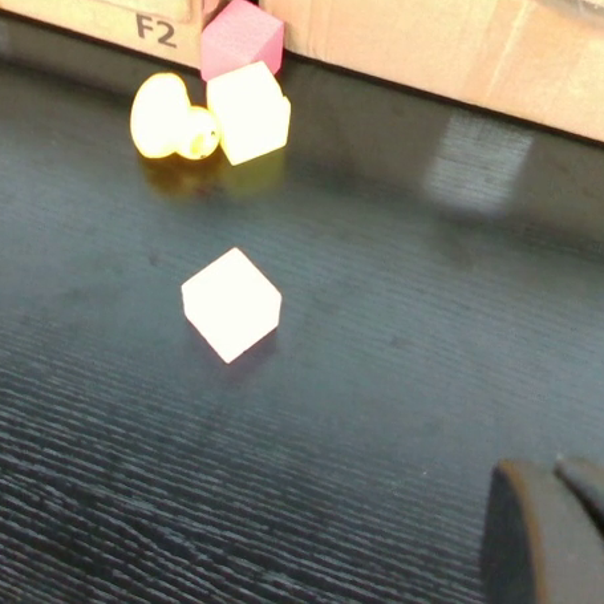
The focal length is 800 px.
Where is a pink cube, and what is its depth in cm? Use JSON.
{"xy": [243, 36], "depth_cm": 48.4}
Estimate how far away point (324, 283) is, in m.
0.434
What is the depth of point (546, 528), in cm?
9.2
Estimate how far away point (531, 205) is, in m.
0.464
